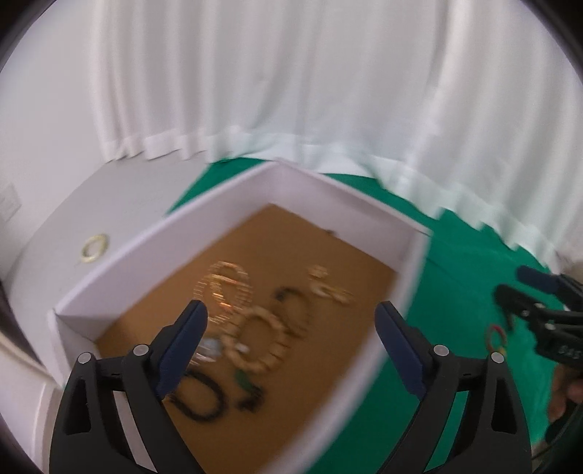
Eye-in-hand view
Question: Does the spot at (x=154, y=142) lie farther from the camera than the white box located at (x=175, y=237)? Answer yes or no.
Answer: Yes.

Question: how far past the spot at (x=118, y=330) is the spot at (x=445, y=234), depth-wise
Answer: 210 mm.

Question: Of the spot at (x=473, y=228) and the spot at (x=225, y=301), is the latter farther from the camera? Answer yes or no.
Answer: No.

